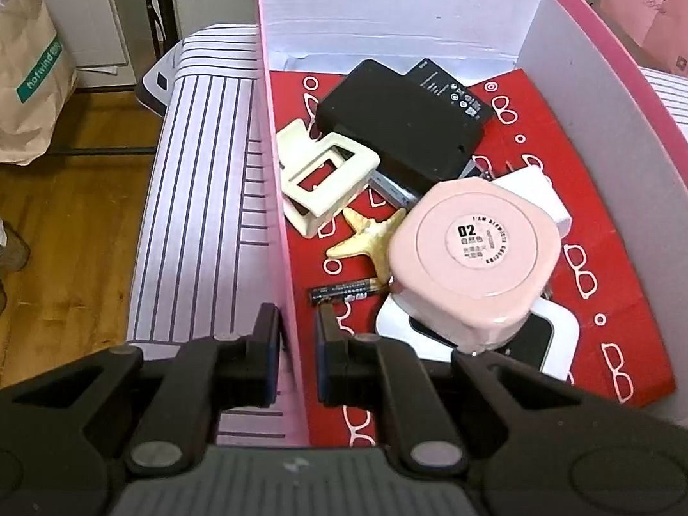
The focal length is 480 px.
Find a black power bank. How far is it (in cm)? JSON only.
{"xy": [403, 124], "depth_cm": 26.5}
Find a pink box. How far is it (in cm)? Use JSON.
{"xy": [610, 51], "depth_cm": 22.6}
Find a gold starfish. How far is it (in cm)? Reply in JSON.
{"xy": [367, 236], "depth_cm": 24.6}
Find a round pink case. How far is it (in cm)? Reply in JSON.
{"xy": [473, 258], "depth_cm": 19.8}
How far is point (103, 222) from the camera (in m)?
1.041
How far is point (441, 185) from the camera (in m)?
0.225
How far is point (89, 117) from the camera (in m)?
1.210
